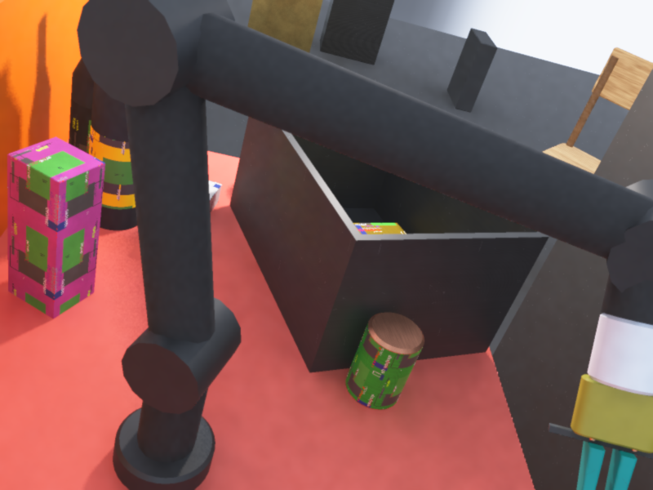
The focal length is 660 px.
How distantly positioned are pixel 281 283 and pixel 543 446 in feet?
2.366

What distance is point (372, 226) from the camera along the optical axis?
114.8 cm

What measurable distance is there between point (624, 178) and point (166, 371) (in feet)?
3.287

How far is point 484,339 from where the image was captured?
0.990 m

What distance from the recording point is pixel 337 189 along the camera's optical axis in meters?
1.219

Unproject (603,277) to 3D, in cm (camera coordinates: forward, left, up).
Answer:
(125.2, -52.6, -6.1)

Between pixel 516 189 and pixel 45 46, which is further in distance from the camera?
pixel 45 46

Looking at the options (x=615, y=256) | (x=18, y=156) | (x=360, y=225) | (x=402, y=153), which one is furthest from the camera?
(x=360, y=225)

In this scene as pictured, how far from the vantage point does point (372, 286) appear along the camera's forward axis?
2.688ft

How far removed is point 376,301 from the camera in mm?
841

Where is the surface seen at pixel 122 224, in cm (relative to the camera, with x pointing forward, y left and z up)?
(101.5, 31.5, 3.2)

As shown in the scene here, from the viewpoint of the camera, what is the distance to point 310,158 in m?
1.153

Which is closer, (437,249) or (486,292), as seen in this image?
(437,249)

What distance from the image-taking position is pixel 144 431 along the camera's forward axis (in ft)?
2.162

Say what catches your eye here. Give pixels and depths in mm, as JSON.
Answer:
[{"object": "can", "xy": [384, 360], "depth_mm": 805}, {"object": "box", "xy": [53, 224], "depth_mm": 760}]

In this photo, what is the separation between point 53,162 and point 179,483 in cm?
38.3

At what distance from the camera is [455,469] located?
0.810 meters

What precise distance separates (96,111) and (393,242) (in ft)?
1.509
